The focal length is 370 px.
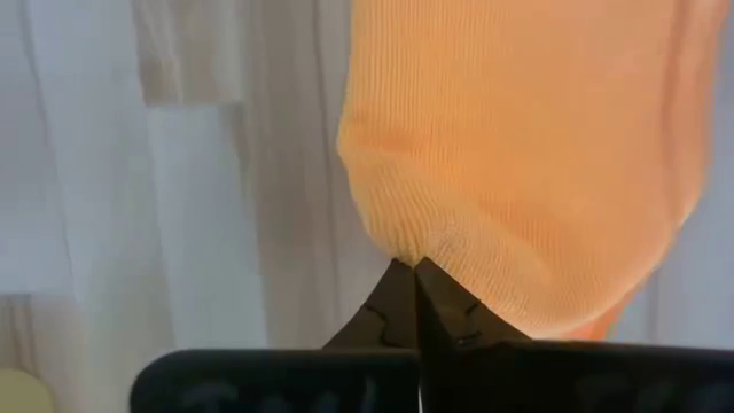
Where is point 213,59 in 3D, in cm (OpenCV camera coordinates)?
(-6.6, -6.5, 15.9)

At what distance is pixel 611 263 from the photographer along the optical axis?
163 mm

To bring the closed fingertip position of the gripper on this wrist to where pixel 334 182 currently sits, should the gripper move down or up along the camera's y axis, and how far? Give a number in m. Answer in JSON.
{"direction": "up", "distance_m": 0.030}

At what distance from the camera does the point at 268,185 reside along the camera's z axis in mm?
166

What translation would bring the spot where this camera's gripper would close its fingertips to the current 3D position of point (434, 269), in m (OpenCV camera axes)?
(0.006, -0.003, -0.014)

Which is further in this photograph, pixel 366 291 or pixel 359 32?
pixel 366 291

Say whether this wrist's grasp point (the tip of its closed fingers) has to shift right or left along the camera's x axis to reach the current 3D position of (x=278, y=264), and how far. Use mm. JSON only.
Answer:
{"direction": "left", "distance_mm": 52}

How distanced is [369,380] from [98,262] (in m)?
0.183

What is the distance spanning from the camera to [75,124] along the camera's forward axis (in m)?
0.162

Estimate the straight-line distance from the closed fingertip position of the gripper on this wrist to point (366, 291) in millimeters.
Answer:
67

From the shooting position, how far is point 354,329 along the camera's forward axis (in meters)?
0.065

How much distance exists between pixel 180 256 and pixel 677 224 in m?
0.225

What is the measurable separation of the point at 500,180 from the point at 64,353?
0.216 m

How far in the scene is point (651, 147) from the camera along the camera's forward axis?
0.161 meters

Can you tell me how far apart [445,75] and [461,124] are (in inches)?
0.83

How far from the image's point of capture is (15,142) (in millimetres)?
163

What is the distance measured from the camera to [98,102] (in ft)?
0.528

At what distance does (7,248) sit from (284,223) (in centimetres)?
12.8

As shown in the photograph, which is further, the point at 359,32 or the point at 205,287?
the point at 205,287

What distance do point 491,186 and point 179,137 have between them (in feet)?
0.448

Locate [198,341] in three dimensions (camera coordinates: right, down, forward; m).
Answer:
(-0.080, 0.062, 0.175)

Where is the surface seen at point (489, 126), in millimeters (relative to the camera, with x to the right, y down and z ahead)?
(50, -34, 155)

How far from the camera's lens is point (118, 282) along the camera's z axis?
0.171m

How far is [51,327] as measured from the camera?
0.568 feet

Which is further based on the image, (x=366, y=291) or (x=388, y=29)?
(x=366, y=291)
